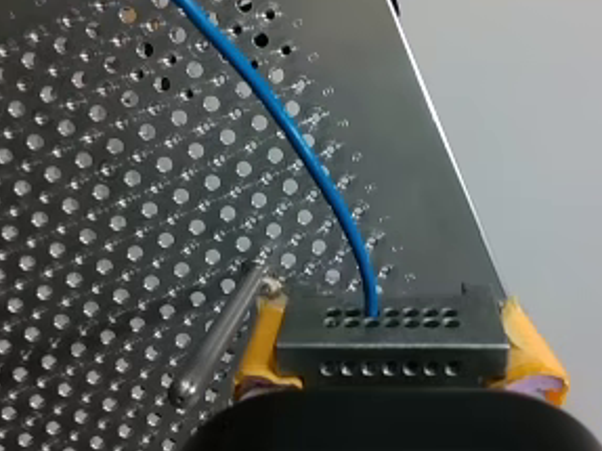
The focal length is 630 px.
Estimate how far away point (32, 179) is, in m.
0.36
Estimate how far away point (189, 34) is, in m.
0.35
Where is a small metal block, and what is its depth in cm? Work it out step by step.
Location: (435, 340)
Endpoints: (280, 338), (506, 338)
Span in pixels = 506 - 280 = 226 px
True span ≈ 3.9 cm
Depth = focal length × true span / span in pixels = 630 × 3.9 / 226 = 10.9 cm
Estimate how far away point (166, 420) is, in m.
0.40
